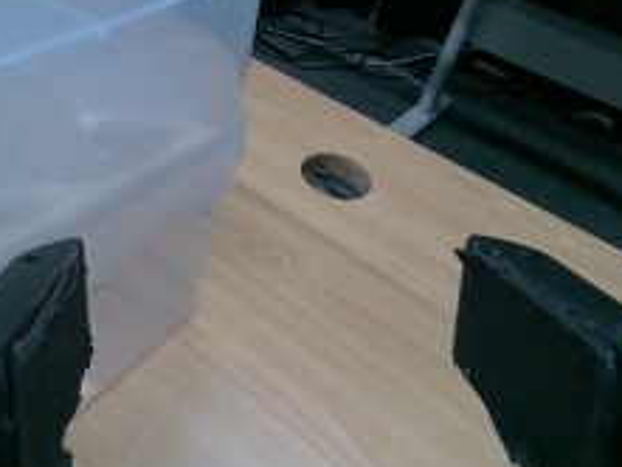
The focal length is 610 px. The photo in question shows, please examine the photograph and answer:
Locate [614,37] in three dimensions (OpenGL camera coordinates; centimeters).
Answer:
(69.3, 45.3, -152.6)

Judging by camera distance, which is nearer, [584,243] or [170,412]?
[170,412]

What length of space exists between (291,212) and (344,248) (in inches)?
1.64

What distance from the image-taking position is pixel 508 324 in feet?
0.29

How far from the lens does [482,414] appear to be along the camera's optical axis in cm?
31.6

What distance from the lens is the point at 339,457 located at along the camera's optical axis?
0.28m

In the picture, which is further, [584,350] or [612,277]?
[612,277]

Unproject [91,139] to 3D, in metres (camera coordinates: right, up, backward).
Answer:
(-0.063, 0.027, -0.169)

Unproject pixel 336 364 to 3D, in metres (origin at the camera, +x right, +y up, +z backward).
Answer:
(0.012, -0.066, -0.313)

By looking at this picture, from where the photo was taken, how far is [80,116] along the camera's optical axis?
16.1 cm

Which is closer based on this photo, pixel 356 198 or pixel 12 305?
pixel 12 305

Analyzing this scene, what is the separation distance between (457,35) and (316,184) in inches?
52.19

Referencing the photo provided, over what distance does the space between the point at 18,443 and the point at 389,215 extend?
0.36m

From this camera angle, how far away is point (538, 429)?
83mm

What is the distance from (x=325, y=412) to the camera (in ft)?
0.96

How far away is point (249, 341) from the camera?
30.8cm

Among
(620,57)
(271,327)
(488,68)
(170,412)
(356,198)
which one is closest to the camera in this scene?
(170,412)

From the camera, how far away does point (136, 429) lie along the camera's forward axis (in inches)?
10.17

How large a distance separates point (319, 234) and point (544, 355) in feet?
0.98

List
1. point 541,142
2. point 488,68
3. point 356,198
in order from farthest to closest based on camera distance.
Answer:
point 488,68, point 541,142, point 356,198

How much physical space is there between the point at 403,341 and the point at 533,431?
25.4 cm

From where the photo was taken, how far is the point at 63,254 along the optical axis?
88 millimetres

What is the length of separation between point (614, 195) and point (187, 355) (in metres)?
1.70
